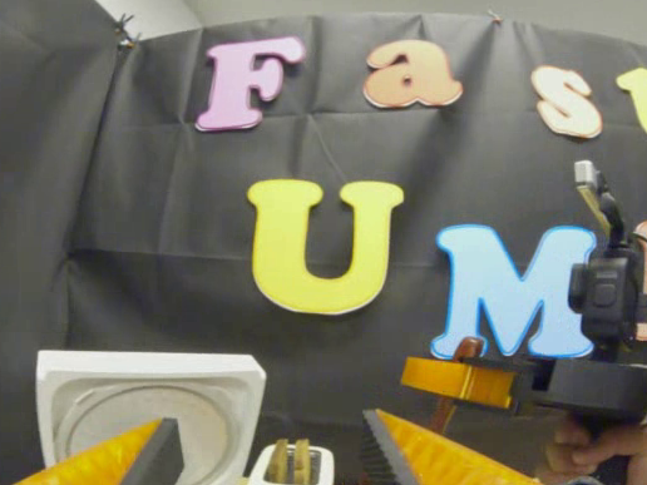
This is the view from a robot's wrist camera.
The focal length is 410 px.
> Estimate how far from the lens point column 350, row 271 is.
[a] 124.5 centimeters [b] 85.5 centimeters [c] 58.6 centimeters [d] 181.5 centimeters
b
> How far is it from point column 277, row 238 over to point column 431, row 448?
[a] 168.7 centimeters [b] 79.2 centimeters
b
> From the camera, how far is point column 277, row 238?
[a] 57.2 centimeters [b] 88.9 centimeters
b
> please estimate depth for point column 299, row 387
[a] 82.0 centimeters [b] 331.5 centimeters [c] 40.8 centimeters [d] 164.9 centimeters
a
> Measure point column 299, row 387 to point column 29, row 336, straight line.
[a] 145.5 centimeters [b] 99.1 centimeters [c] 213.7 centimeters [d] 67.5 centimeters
d
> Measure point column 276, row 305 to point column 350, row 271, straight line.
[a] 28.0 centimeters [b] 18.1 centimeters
b
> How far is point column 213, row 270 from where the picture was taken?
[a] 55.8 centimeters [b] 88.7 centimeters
b
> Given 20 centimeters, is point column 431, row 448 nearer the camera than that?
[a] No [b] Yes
b
